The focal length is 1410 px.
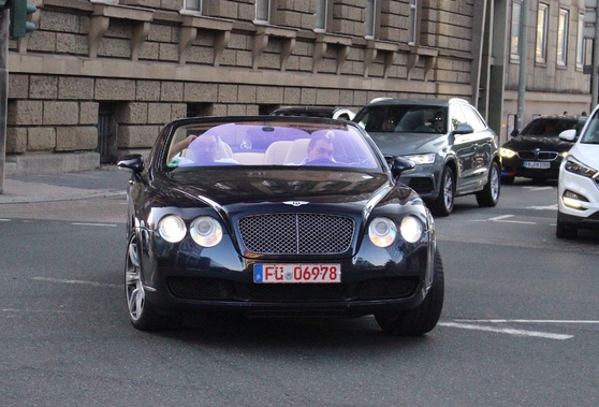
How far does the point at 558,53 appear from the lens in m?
54.8

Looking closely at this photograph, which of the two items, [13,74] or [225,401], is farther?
[13,74]

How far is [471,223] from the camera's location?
17.8 m

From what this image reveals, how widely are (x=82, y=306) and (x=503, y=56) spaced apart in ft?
131

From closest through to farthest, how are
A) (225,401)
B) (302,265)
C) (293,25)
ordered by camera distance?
(225,401) → (302,265) → (293,25)

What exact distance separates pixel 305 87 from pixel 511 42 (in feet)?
55.8

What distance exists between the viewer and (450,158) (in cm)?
1883

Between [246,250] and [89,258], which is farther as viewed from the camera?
[89,258]

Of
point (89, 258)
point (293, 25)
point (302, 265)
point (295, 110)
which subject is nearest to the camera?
point (302, 265)

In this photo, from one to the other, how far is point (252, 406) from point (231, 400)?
160 mm

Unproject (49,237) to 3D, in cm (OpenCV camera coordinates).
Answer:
(-250, 34, 1409)

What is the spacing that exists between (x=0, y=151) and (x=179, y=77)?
8904 mm

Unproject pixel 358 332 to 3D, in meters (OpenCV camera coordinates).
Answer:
(0.36, 0.79, 8.62)

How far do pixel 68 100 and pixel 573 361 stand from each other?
18584mm

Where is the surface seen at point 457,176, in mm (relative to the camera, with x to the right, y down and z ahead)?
(2161, -366, 19191)

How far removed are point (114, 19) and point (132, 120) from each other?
6.66 ft

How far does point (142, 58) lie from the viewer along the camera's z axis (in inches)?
1083

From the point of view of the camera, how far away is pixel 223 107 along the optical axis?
30451 mm

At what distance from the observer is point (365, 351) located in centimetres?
794

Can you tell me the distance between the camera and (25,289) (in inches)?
398

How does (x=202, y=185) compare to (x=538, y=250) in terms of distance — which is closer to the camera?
(x=202, y=185)

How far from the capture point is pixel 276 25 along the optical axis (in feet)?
107

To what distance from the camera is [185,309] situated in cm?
787
